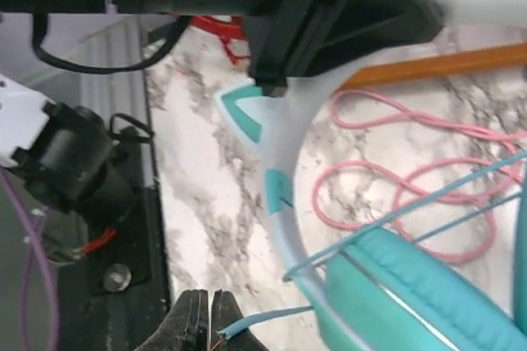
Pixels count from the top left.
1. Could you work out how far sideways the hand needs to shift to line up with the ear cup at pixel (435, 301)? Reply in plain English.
With respect to the gripper tips, the lateral displacement of the ear cup at pixel (435, 301) is 3.2 inches to the right.
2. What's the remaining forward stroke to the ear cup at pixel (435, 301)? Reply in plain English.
Along where the gripper points, the separation between its tips and the ear cup at pixel (435, 301) is 0.8 inches.
